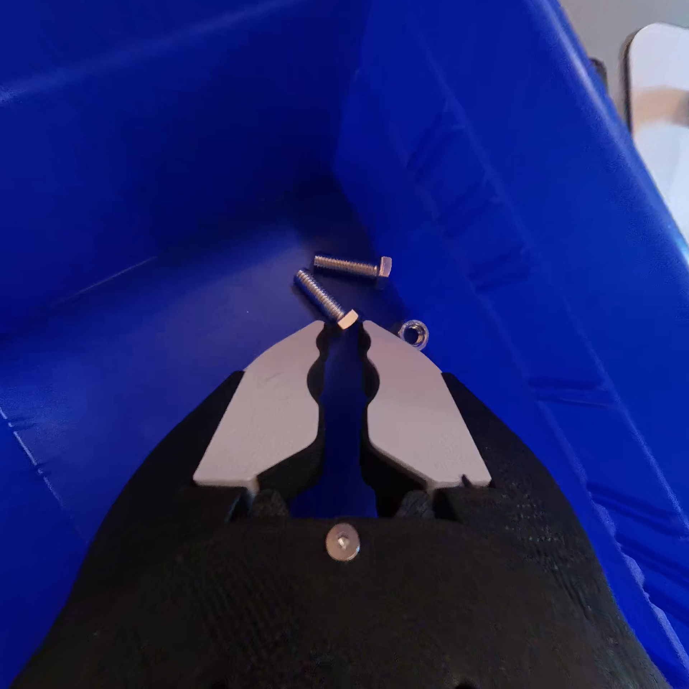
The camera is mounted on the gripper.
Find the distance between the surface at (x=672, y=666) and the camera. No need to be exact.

The depth is 0.12 m.

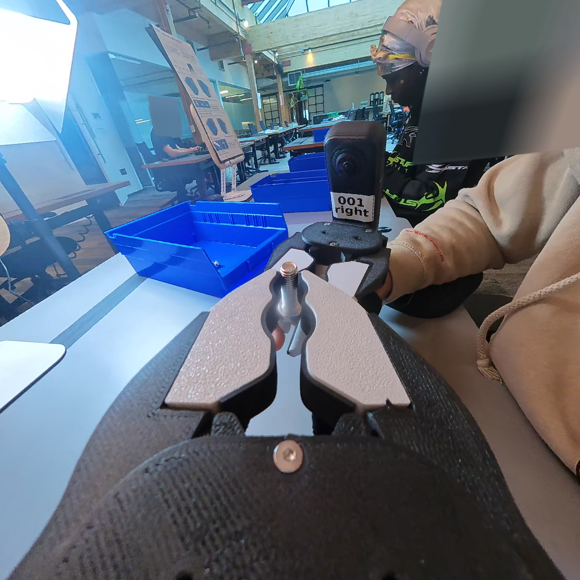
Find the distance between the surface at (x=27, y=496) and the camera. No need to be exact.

The depth is 0.21 m.

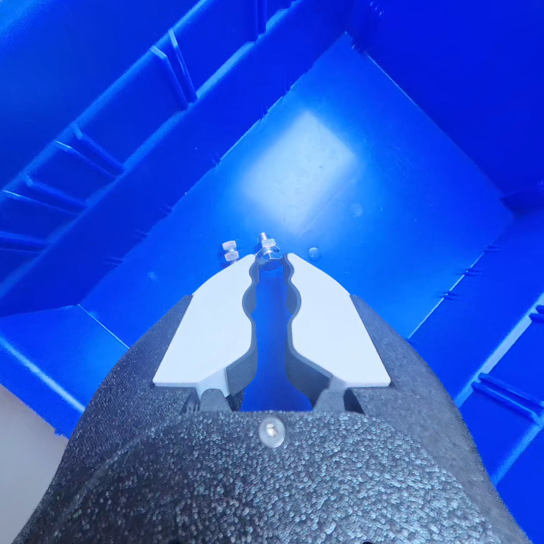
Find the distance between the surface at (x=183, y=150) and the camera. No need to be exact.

The depth is 0.12 m.

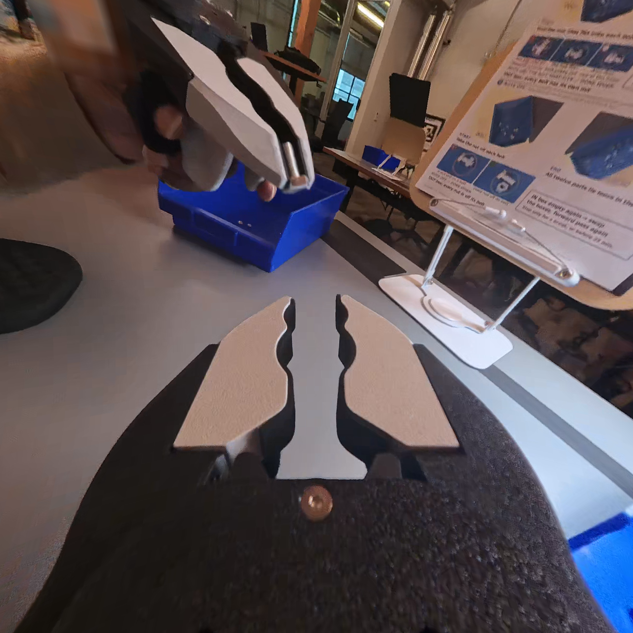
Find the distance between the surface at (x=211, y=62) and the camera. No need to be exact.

The depth is 0.13 m.

